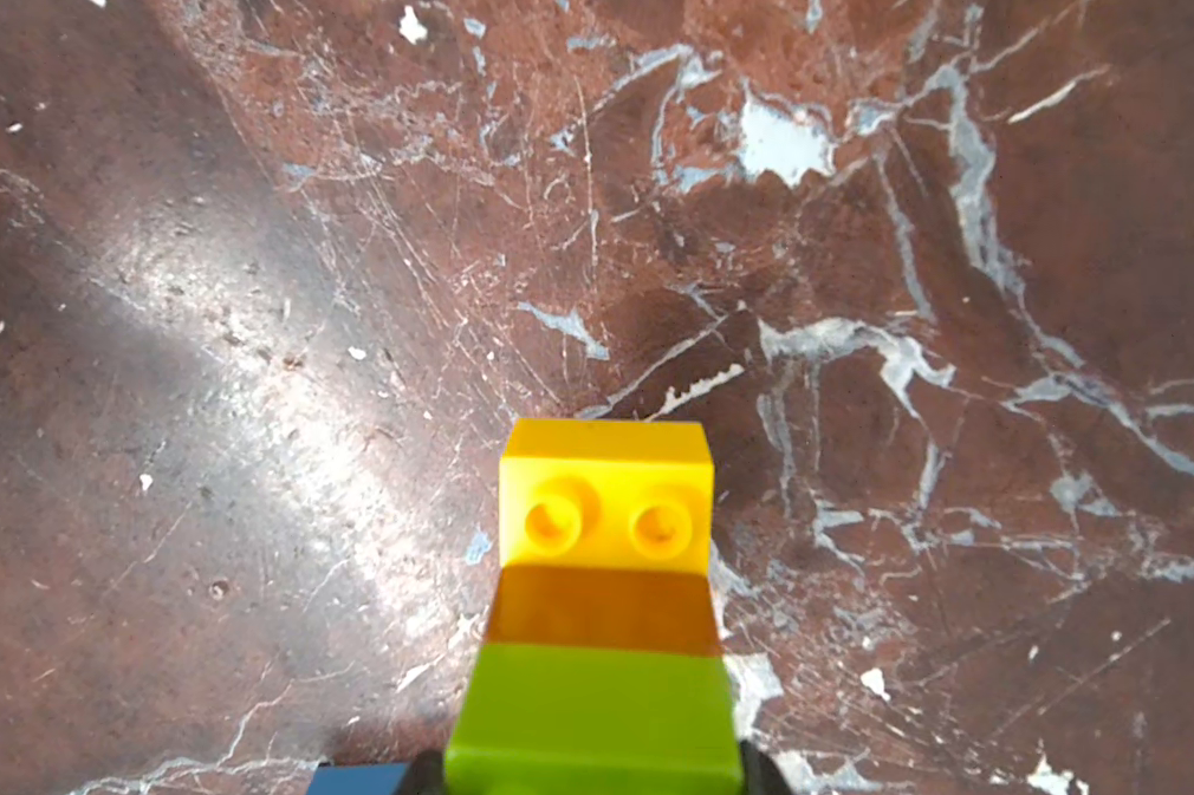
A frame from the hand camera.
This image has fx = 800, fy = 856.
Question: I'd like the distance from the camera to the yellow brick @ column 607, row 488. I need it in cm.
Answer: 12.1 cm

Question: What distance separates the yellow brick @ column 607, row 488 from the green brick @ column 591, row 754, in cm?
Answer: 4.0 cm

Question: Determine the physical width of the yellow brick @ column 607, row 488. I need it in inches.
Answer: 0.8 in

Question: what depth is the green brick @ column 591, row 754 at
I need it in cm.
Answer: 8.7 cm

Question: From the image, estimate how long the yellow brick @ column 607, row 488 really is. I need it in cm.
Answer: 3.2 cm

